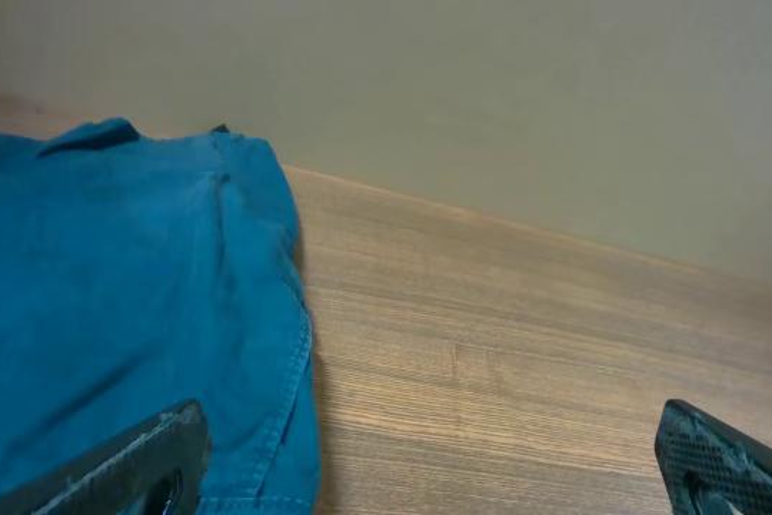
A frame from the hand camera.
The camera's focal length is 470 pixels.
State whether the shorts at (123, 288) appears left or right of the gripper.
Left.
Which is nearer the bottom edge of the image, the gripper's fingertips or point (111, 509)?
Point (111, 509).
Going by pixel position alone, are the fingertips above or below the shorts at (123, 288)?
Below.
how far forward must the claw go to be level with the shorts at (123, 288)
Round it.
About 6 inches.
